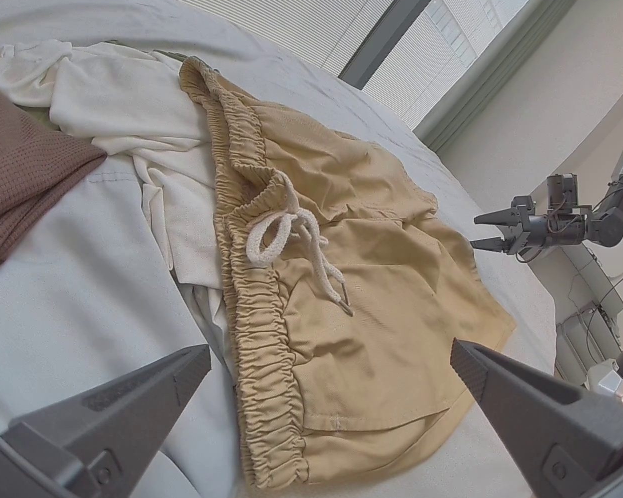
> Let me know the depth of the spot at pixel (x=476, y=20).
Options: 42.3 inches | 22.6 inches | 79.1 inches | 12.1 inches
42.3 inches
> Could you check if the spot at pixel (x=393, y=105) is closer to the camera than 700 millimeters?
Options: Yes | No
No
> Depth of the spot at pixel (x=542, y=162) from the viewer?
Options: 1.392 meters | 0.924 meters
1.392 meters
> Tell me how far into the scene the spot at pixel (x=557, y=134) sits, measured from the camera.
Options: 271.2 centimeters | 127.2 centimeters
127.2 centimeters
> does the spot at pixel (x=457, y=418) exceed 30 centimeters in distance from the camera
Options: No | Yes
No
